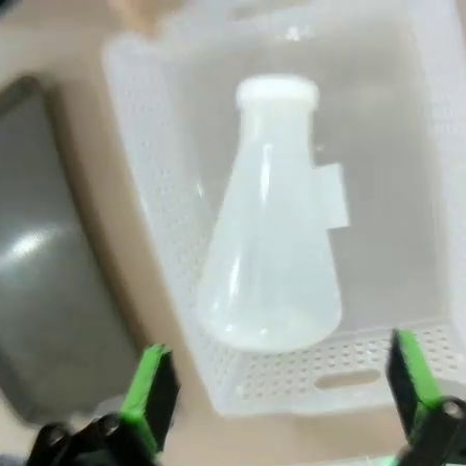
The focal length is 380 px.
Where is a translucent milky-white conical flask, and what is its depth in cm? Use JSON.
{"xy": [268, 288], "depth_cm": 24.1}
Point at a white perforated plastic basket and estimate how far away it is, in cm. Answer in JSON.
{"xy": [386, 63], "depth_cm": 24.8}
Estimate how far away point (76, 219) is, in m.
0.317
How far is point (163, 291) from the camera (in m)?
0.341
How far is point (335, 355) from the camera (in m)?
0.328
